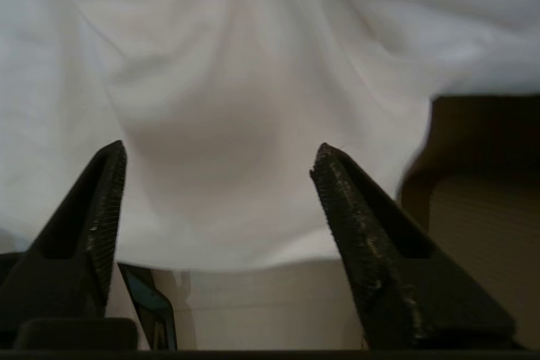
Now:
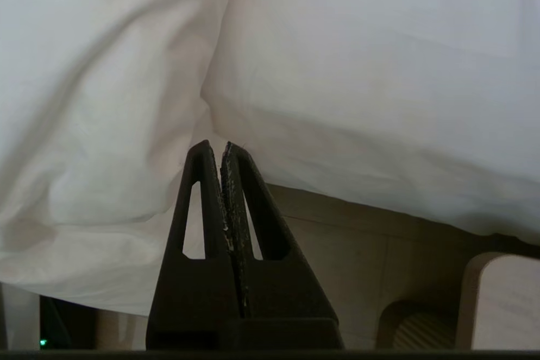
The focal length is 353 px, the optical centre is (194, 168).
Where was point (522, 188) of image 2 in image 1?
out of view
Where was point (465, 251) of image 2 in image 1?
[460, 115]
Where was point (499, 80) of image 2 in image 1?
out of view
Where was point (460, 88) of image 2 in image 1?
out of view
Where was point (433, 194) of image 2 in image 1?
out of view
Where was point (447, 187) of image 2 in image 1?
out of view
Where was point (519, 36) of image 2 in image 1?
out of view
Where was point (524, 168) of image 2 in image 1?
out of view
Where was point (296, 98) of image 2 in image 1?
out of view
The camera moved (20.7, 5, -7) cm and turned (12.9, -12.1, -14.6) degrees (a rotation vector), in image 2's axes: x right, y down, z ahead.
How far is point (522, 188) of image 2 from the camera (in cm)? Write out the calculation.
In image 1: out of view, so can't triangulate
Depth ≈ 22.0 cm
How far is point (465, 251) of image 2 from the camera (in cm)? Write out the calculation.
In image 1: (460, 115)
Lens distortion: small
With the camera's turn undone = (460, 115) rotated by (-12.9, 12.1, 14.6) degrees = (602, 288)
Parallax in x = 602 − 465 = 137 px
Pixels from centre = 602 − 194 = 408 px
Depth = (focal length × move right − pixels from centre × move ahead) ÷ parallax = (353 × 20.7 − 408 × (-7)) ÷ 137 = (7307.1 − (-2856)) ÷ 137 = 10163.1 ÷ 137 = 74.2 cm
